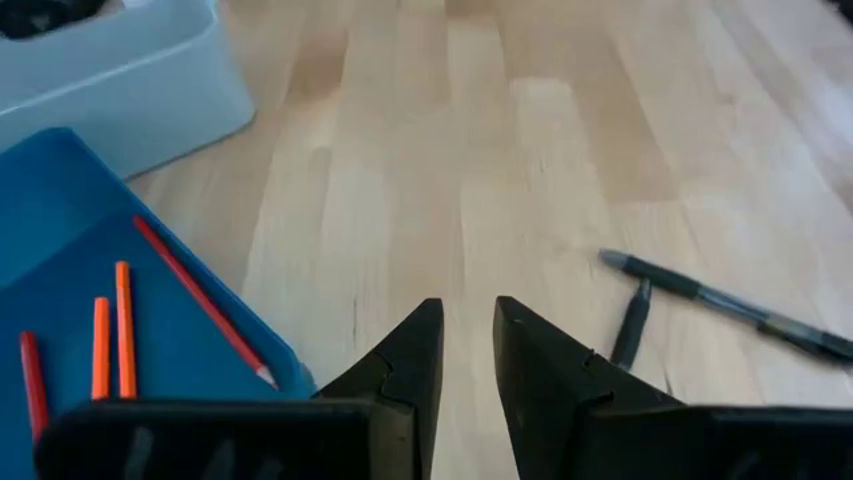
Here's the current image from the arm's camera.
(1) Scanning this photo from bottom to top, which do you reach first, the black pen located at x=828, y=346 or the orange pencil located at x=123, y=268?
Solution: The black pen
(2) Which way should the wrist shift in the image, right or left, to go from hovering above the black pen located at x=828, y=346 to hovering above the orange pencil located at x=123, y=268?
Solution: Left
(3) Sweeping upward from the bottom border of the picture, would the orange pencil located at x=123, y=268 be reached after the black pen located at x=828, y=346?
Solution: Yes
(4) Which side border of the image, left or right, has less space between it and the orange pencil located at x=123, y=268?
Solution: Left
